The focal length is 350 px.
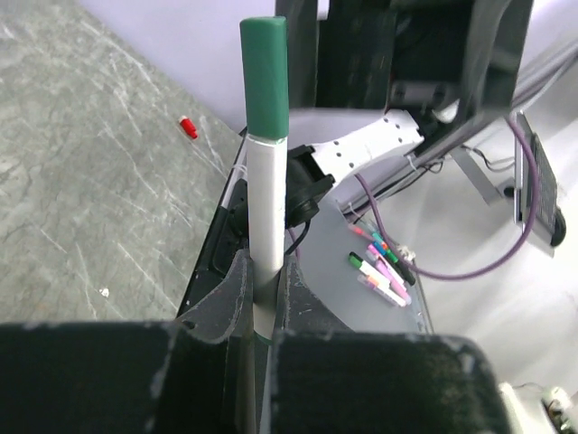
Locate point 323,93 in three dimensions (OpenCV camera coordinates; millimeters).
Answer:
(20, -68, 192)

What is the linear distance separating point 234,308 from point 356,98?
141 mm

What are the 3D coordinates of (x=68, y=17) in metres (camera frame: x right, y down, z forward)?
(-0.325, -0.298, 0.518)

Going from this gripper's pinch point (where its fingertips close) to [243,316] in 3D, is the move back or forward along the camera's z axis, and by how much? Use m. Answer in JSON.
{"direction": "back", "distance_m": 0.068}

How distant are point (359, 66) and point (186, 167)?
1.244 feet

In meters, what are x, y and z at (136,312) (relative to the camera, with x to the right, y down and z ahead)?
(-0.145, 0.089, 0.337)

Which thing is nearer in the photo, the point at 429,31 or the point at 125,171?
the point at 429,31

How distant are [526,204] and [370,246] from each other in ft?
1.071

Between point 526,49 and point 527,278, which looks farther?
point 527,278

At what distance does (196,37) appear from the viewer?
0.626 metres

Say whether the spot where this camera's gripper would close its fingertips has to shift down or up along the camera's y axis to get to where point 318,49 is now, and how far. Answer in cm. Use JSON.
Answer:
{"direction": "up", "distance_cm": 10.8}

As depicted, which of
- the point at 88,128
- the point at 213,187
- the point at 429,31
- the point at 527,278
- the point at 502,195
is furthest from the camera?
the point at 527,278

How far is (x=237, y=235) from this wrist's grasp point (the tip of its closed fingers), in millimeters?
344

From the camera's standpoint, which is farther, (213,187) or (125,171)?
(213,187)

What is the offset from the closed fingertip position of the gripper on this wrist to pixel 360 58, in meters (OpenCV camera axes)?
(0.044, -0.101, 0.032)

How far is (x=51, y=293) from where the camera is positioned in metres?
0.294

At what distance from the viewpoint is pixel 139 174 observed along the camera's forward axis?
17.29 inches

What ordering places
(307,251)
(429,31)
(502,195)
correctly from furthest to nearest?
1. (502,195)
2. (307,251)
3. (429,31)

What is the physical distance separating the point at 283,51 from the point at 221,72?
0.634 m

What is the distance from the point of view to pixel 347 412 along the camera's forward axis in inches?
1.16

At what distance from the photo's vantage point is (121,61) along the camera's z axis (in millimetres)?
550

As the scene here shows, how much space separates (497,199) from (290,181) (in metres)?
0.529

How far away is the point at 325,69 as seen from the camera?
189 millimetres

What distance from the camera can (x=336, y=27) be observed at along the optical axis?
182 millimetres

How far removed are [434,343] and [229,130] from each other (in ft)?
2.193

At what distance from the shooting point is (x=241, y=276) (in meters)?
0.111

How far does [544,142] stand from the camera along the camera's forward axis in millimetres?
801
